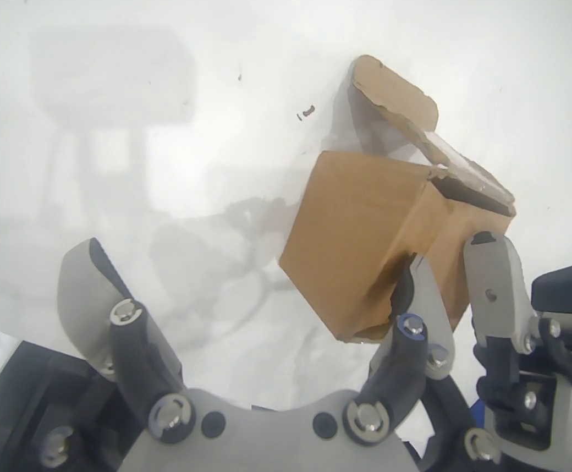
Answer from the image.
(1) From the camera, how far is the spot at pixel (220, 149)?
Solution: About 14.6 cm.
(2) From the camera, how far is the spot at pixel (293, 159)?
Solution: About 16.4 cm.
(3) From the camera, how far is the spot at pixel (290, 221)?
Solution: About 17.7 cm.
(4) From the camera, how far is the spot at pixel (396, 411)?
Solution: About 6.3 cm.
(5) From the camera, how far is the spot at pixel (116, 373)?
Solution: About 6.7 cm.
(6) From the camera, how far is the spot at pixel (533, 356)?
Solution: About 11.6 cm.
